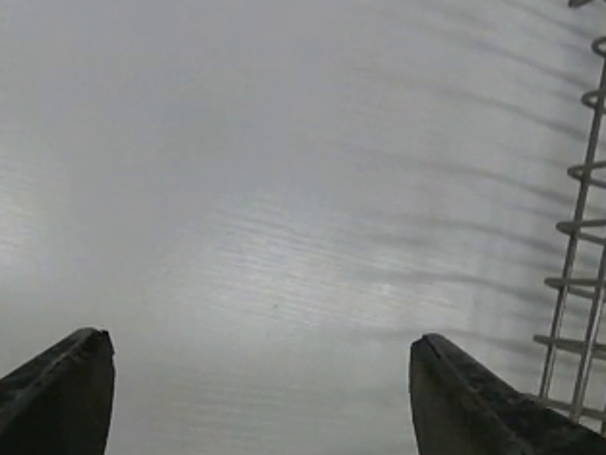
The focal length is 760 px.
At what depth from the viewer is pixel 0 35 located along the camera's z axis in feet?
1.050

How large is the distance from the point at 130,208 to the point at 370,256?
0.121 m

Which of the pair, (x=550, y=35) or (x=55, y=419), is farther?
(x=550, y=35)

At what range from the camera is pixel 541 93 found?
1.405 feet

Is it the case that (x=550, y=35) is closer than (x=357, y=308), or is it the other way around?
(x=357, y=308)

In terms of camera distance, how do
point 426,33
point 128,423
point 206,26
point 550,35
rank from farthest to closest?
point 550,35
point 426,33
point 206,26
point 128,423

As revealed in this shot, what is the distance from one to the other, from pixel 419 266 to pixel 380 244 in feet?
0.082

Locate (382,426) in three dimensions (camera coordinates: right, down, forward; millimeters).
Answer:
(40, 101, 378)

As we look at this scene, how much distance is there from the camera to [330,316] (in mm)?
370

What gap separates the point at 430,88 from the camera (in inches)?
15.78

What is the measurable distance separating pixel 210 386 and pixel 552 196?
22.0cm

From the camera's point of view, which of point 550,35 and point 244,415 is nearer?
point 244,415

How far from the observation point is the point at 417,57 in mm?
399

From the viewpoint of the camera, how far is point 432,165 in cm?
39.9

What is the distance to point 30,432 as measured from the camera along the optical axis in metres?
0.103

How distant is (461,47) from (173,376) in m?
0.229

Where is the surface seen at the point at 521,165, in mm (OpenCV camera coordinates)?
(121, -34, 421)

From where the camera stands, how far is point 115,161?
33.5 cm

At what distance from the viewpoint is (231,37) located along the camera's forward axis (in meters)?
0.360

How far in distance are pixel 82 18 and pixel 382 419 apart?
23.6 cm

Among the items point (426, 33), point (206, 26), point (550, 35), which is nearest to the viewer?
point (206, 26)

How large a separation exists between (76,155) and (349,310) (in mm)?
148

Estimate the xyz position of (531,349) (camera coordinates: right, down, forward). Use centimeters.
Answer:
(12.6, 6.8, 41.7)
